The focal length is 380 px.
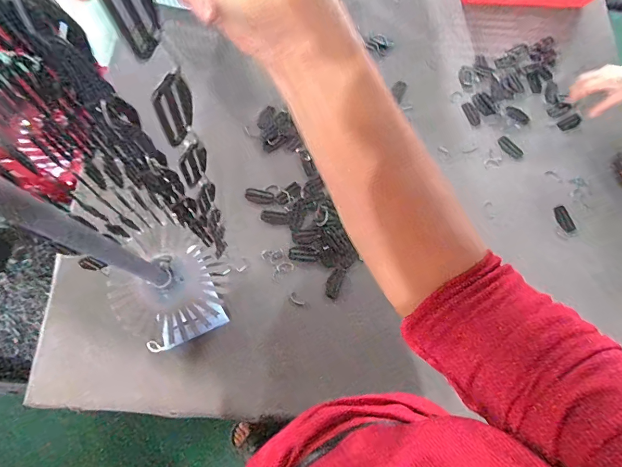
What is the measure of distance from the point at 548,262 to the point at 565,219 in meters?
0.099

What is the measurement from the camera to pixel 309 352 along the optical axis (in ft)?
2.338

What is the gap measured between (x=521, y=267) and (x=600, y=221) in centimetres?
18.5

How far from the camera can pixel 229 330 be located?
0.722 m

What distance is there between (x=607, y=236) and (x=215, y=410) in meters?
0.883

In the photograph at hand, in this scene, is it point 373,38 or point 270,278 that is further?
point 373,38

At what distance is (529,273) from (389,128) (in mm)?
802

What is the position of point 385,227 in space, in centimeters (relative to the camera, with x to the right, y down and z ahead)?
(4.8, -0.3, 24.3)

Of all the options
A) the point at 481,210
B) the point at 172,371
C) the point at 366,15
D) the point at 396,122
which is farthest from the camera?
the point at 366,15

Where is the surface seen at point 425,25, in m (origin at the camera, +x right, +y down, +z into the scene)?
(0.291, -0.528, 0.986)

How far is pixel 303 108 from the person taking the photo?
0.206 metres

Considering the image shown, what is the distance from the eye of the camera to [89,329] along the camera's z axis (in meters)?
0.721

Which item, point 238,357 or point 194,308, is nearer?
point 194,308

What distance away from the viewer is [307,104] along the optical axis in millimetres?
202

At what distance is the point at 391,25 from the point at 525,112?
38.7 cm

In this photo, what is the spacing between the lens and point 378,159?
0.217 metres

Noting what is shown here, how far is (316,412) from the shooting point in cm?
43.3

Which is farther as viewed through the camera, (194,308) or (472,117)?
(472,117)

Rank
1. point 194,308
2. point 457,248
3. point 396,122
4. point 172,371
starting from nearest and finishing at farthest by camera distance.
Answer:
point 396,122 → point 457,248 → point 194,308 → point 172,371

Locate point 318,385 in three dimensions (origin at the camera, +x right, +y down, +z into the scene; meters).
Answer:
(0.014, 0.283, 0.692)

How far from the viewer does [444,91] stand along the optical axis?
2.962 feet

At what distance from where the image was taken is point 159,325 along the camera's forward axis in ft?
2.101

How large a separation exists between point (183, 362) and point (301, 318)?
0.239 metres
